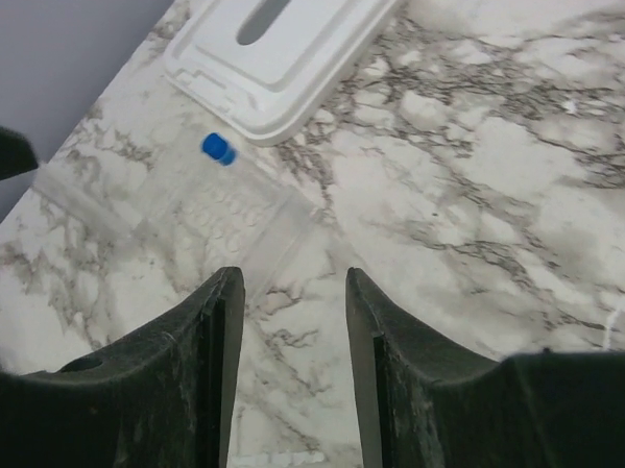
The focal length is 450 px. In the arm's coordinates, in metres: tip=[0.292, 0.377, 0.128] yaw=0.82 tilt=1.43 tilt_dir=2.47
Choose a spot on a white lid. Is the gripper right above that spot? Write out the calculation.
White lid: pixel (262, 81)
Going straight down, the gripper lands at: (400, 354)
Error right in the picture ≈ -0.080 m
Error up in the picture ≈ 0.217 m
Picture right, in the arm's axes = (cos(yaw), sin(yaw)) = (cos(0.82), sin(0.82)) = (0.682, 0.731)
Picture up, in the arm's axes = (-sin(yaw), cos(yaw)) = (-0.731, 0.682)
Move = error right × picture right + error up × picture up = -0.080 × (0.682, 0.731) + 0.217 × (-0.731, 0.682) = (-0.213, 0.090) m
Target = tip + move = (0.292, 0.377) + (-0.213, 0.090) = (0.079, 0.467) m
Distance to move = √((-0.213)² + 0.090²) = 0.231 m
Lined up (within 0.02 m)? 0.231 ≥ 0.02, so no
